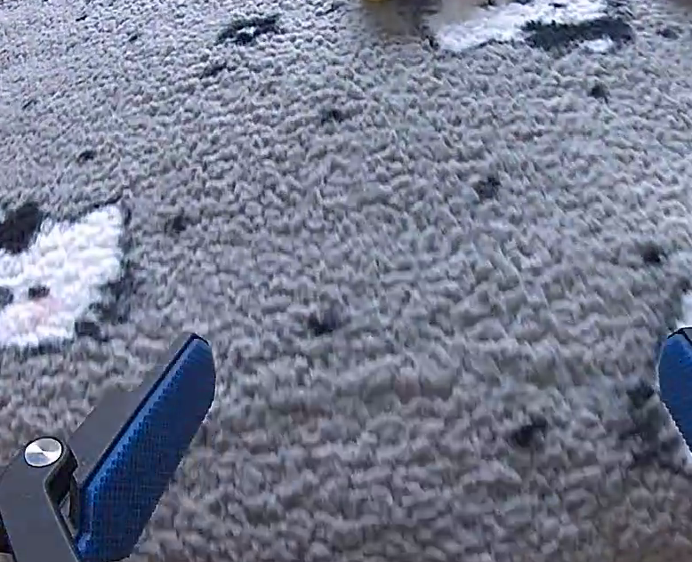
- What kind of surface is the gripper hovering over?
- A fluffy grey fabric
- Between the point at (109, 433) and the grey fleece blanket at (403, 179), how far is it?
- around 122 mm
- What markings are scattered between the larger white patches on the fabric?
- Small dark spots
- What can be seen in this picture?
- Blue-padded gripper fingers and a fuzzy grey fabric with white and black designs
